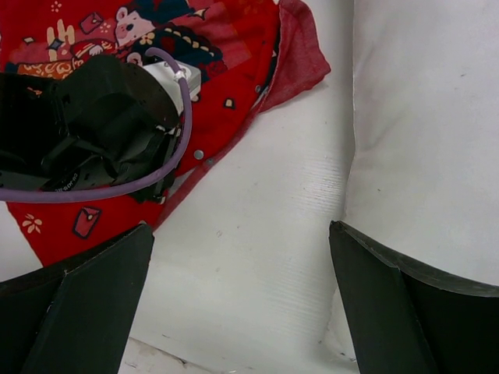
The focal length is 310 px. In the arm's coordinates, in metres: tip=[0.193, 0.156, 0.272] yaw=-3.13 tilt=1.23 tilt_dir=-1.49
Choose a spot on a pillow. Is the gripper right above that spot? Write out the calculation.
Pillow: at (423, 186)
Going straight down, the gripper lands at: (287, 272)
Gap right in the picture ≈ 0.124 m
Gap up in the picture ≈ 0.051 m
Picture right, in the arm's axes = (cos(yaw), sin(yaw)) = (cos(-3.13), sin(-3.13)) = (-1.000, -0.012)
Picture up, in the arm's axes = (-sin(yaw), cos(yaw)) = (0.012, -1.000)
Move = gap right × picture right + gap up × picture up = 0.124 × (-1.000, -0.012) + 0.051 × (0.012, -1.000) = (-0.123, -0.052) m
New position = tip + move = (0.193, 0.156) + (-0.123, -0.052) = (0.070, 0.104) m
Distance to move = √((-0.123)² + (-0.052)²) = 0.134 m
Lined up (within 0.02 m)? 0.134 ≥ 0.02, so no
